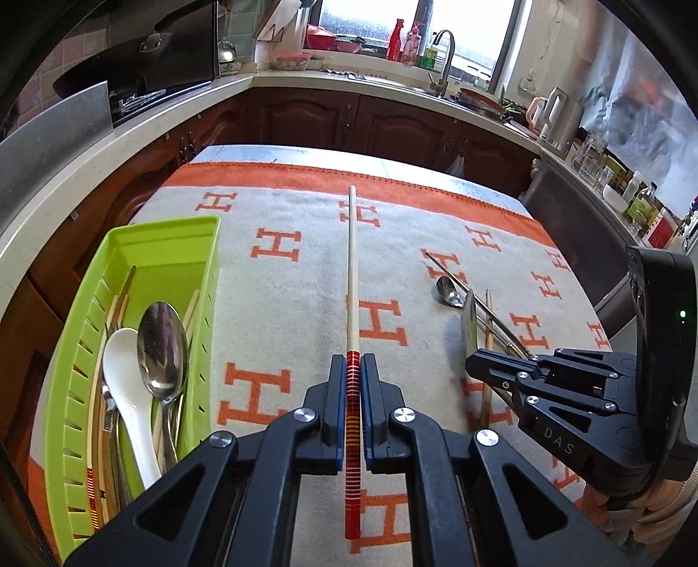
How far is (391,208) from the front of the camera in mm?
329

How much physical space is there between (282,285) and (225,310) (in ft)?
0.172

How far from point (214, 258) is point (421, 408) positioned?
188mm

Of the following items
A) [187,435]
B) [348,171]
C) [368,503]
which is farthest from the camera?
[348,171]

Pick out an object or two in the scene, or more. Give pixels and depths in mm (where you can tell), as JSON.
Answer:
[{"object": "cream blanket", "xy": [305, 288], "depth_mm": 225}, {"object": "red-banded pale chopstick", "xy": [351, 279]}]

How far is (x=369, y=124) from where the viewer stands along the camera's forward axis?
29.34 inches

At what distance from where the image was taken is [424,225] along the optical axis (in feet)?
1.040

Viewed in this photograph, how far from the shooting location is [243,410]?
0.501 ft

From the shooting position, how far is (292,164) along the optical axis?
378mm

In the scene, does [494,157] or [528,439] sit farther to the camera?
[494,157]

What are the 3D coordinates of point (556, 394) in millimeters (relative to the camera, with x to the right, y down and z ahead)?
(113, 53, 105)

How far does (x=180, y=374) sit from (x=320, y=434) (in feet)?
0.366

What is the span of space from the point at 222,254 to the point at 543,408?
271mm

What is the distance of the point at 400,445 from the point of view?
0.070 m

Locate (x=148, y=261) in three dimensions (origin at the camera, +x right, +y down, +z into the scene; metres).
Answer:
(-0.188, -0.032, 0.201)

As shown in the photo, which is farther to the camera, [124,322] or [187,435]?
[124,322]

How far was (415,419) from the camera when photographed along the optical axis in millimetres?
76

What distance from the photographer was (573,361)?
0.140 m
